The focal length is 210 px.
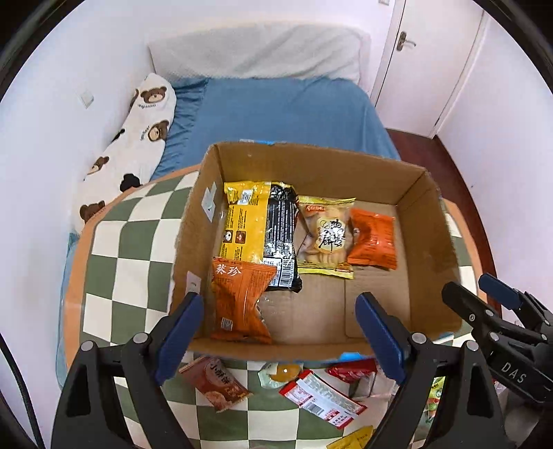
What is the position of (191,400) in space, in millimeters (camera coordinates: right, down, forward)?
(-129, 248, 224)

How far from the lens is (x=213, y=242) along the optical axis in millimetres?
299

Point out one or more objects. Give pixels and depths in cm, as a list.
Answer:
- checked cloth [121, 262]: 28.5 cm
- orange packet [373, 238]: 28.6 cm
- biscuit packet [326, 238]: 28.6 cm
- red packet [350, 369]: 25.0 cm
- small round orange sweet [285, 371]: 25.2 cm
- brown packet [216, 381]: 24.0 cm

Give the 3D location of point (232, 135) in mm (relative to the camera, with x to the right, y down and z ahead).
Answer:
(-220, -475, 929)

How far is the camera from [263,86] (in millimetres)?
1109

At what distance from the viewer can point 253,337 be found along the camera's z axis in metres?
0.25

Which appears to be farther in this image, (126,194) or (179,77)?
(179,77)

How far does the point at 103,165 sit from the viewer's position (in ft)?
2.35

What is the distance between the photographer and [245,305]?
0.24m

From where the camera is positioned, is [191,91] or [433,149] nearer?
[191,91]

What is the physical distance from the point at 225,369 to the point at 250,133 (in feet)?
3.14

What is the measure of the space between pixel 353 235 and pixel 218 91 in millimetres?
1274

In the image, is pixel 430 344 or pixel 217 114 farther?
pixel 217 114

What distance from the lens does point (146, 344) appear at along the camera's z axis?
0.07 metres

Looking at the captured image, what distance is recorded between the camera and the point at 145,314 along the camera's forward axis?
0.856 feet

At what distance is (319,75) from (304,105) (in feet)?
1.53

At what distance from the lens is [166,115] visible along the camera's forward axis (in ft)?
3.08

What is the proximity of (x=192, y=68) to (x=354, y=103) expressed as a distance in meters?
1.12
